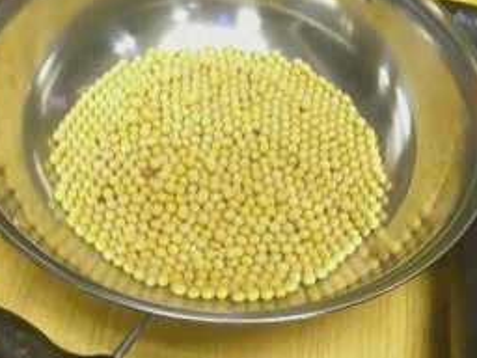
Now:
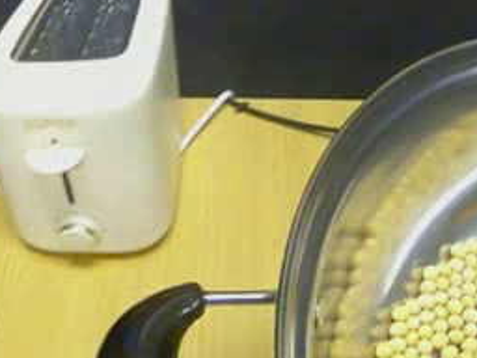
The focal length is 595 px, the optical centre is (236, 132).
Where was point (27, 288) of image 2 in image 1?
out of view
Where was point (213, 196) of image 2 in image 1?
out of view
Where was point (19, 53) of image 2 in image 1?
out of view
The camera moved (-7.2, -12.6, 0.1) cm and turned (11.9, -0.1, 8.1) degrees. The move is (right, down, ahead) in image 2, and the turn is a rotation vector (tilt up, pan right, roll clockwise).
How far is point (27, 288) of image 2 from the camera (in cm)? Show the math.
Same point in image 1: out of view, so can't triangulate
Depth ≈ 38.9 cm
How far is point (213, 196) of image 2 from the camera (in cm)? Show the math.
Same point in image 1: out of view, so can't triangulate
Depth ≈ 47.9 cm
